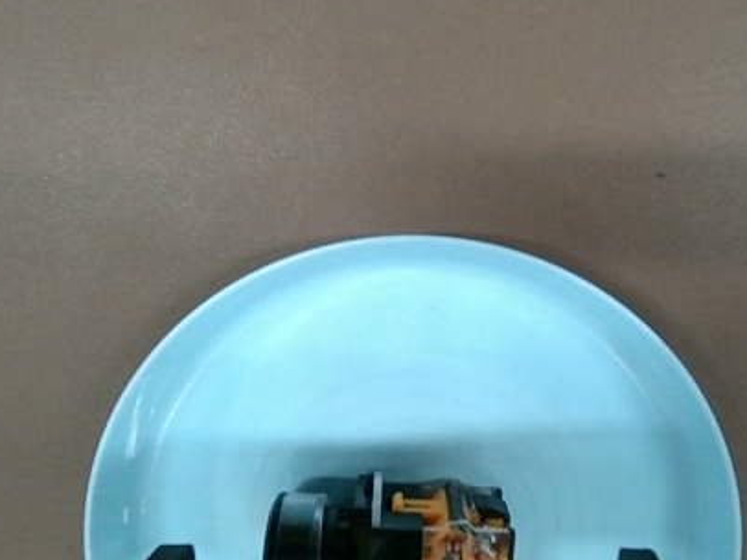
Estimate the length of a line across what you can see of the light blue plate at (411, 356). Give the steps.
Real size ≈ 18.0 cm
Edge pixels: (89, 493), (736, 493)
Size in the image = 736 − 89 = 647 px
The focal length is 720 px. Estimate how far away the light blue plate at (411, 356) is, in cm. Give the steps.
Distance from the camera = focal length × real size / size in the image = 720 × 18.0 / 647 = 20.0 cm
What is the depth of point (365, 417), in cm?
20.9
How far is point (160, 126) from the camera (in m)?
0.197
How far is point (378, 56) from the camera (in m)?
0.194
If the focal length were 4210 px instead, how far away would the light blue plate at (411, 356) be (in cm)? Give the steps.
Distance from the camera = focal length × real size / size in the image = 4210 × 18.0 / 647 = 117.1 cm
